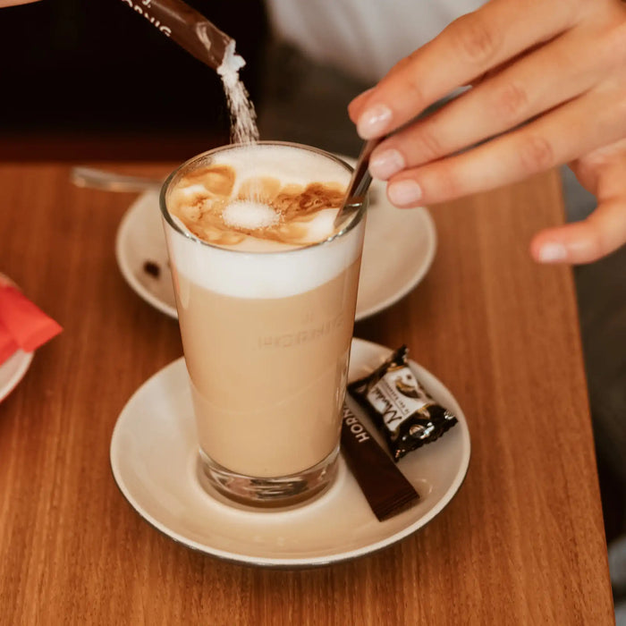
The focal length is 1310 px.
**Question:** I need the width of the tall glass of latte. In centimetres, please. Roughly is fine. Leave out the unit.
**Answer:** 7

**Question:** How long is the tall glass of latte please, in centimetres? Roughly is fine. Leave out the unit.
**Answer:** 14

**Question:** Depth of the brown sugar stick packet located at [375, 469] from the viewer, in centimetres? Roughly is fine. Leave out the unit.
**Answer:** 54

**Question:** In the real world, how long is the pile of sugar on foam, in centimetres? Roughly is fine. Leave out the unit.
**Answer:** 2

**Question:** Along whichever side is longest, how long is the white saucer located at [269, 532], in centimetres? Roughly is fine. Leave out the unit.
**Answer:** 14

